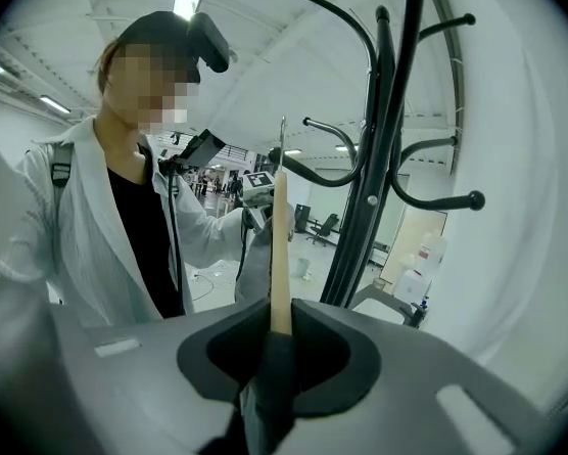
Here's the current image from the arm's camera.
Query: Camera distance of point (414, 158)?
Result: 280.5 cm, roughly.
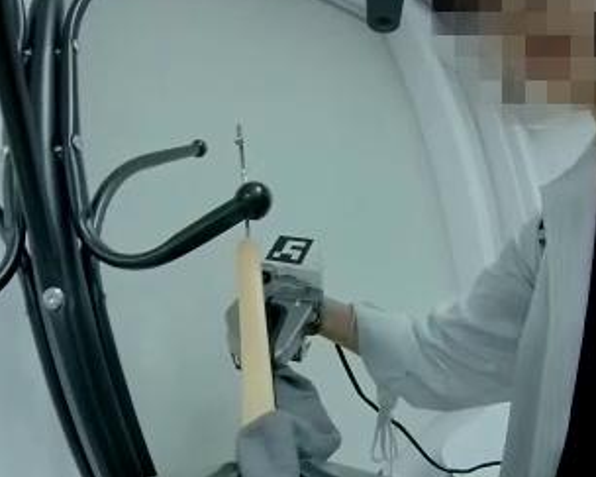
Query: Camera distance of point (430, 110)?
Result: 153.0 cm, roughly.
